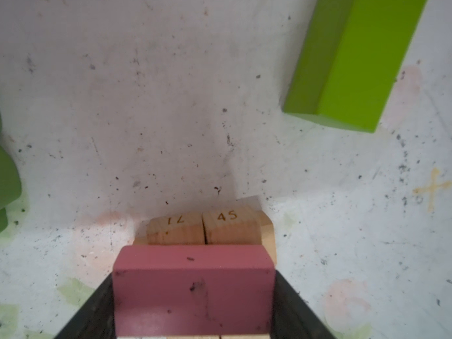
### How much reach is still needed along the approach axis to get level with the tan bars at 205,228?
0.013 m.

